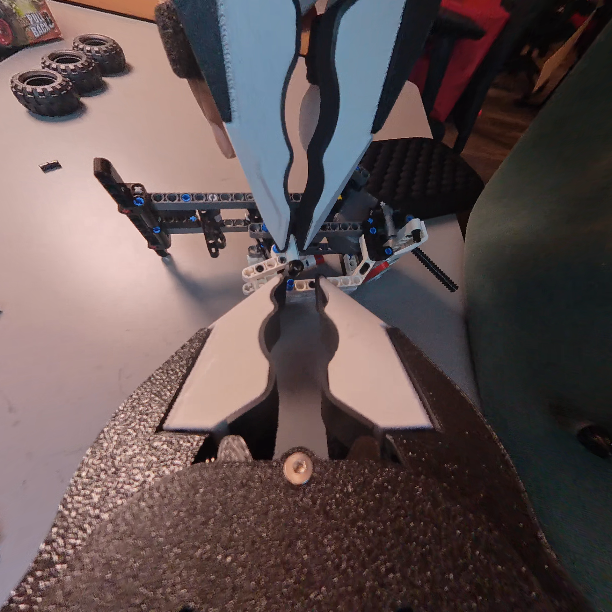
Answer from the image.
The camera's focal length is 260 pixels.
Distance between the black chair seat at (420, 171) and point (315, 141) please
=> 24.5 cm.
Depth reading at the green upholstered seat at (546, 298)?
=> 16.6 cm.
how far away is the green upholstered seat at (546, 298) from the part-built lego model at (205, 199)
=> 22.6 cm.
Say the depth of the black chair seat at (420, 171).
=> 30.5 cm.
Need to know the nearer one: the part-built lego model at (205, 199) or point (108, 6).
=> The part-built lego model at (205, 199).
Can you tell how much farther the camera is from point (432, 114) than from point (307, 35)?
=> 51.9 cm.
